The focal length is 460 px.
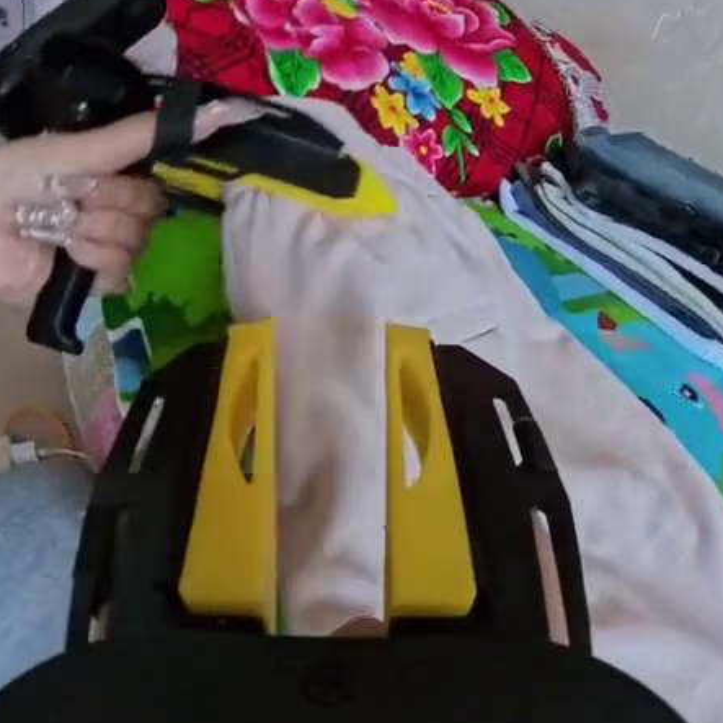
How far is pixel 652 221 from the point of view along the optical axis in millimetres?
595

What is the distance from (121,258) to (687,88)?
1.238 m

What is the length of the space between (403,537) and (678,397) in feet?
1.926

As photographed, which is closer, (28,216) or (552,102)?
(28,216)

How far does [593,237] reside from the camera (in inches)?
26.31

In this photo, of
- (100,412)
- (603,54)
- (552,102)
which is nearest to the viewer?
(100,412)

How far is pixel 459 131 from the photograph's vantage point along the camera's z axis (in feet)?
2.307

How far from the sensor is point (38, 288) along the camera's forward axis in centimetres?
18.6

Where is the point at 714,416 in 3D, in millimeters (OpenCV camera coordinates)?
(454, 77, 494)

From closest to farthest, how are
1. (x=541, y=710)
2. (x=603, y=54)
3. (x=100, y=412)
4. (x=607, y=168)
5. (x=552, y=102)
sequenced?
(x=541, y=710) → (x=100, y=412) → (x=607, y=168) → (x=552, y=102) → (x=603, y=54)

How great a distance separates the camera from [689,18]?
0.739 metres

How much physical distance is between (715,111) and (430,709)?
49.51 inches

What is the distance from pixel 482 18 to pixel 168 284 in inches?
34.26

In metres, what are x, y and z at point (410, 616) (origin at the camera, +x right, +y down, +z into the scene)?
(0.008, 0.038, 0.062)

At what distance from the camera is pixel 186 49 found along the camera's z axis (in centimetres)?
46.6

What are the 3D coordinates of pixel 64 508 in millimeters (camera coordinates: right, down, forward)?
(-199, 102, 263)

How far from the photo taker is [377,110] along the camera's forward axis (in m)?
0.608

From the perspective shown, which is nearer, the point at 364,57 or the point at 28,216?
the point at 28,216

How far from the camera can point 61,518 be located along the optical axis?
0.257 m

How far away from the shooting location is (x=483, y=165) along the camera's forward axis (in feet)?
2.414

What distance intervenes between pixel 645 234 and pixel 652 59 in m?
0.661

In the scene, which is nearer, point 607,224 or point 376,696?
point 376,696

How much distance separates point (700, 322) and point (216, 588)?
2.391 ft
